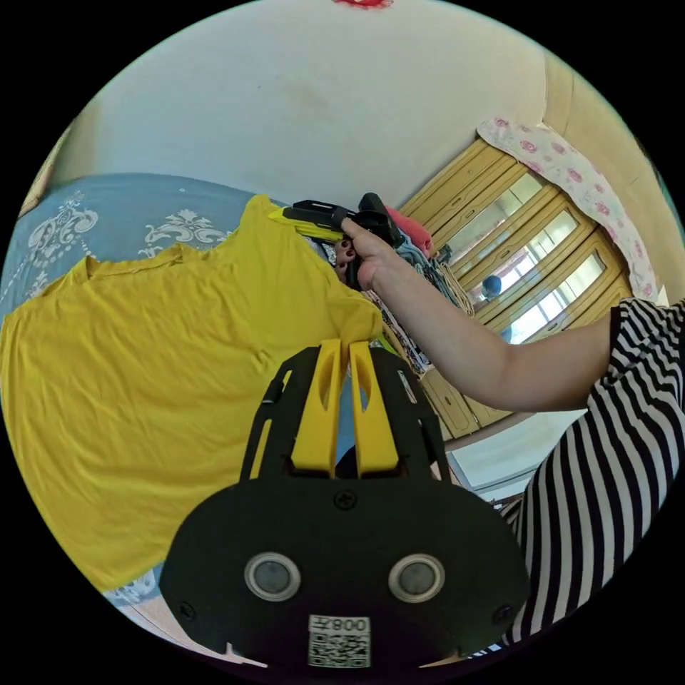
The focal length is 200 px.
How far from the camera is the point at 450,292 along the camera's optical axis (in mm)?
795

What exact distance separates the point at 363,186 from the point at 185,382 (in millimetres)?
1331

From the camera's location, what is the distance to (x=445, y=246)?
48.89 inches

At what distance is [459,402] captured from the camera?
1.474m

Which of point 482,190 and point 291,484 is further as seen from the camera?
point 482,190

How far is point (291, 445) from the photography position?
66 mm

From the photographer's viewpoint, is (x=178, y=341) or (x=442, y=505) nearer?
(x=442, y=505)

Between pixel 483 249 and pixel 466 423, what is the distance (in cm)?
138.6

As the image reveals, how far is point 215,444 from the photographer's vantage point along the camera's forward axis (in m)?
0.206

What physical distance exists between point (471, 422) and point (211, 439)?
1826 mm

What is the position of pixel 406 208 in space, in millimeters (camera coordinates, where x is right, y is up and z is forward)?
(475, 1063, 1275)

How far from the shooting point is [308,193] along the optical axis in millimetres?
861

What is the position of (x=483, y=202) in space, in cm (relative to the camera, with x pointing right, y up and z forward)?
(93.7, 97.7, 93.1)

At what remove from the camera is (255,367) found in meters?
0.296

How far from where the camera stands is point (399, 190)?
3.766ft

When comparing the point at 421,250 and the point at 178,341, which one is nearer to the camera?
the point at 178,341

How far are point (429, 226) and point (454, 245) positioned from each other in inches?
8.93
